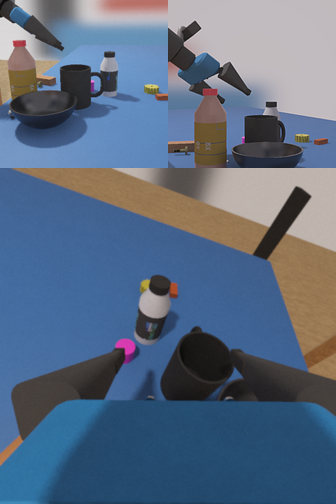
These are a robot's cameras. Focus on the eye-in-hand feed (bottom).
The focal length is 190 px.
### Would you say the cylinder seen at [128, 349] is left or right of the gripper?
left

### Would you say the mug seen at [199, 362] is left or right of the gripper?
right

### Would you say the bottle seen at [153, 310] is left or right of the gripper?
left

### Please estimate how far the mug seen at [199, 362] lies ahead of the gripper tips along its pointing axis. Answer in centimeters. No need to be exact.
approximately 12 centimeters

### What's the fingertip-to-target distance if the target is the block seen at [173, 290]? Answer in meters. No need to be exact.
approximately 0.29 meters

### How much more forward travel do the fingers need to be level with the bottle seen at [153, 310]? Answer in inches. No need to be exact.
approximately 4 inches

